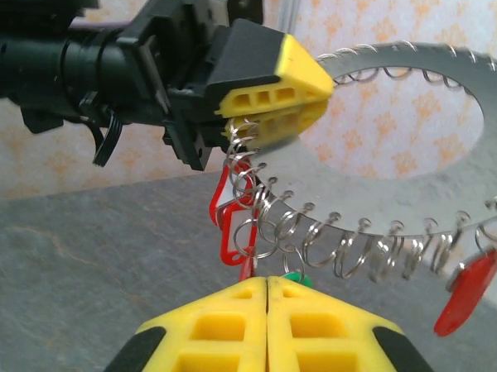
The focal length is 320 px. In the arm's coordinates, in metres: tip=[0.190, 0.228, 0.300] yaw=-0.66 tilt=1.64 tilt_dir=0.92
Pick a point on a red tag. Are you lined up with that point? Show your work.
Red tag: at (470, 283)
Where the gripper would land if lowered vertically: below the image
Error right in the image ≈ 0.084 m
Error up in the image ≈ 0.029 m
Image right, in the arm's axes = (cos(yaw), sin(yaw)) = (cos(-0.66), sin(-0.66)) = (0.790, -0.613)
Image up, in the arm's axes = (-sin(yaw), cos(yaw)) = (0.613, 0.790)
Move = error right × image right + error up × image up = 0.084 × (0.790, -0.613) + 0.029 × (0.613, 0.790) = (0.084, -0.029) m
Target = tip + move = (0.190, 0.228) + (0.084, -0.029) = (0.274, 0.199) m
Distance to move = √(0.084² + (-0.029)²) = 0.089 m
Lined up (within 0.02 m)? 0.089 ≥ 0.02, so no
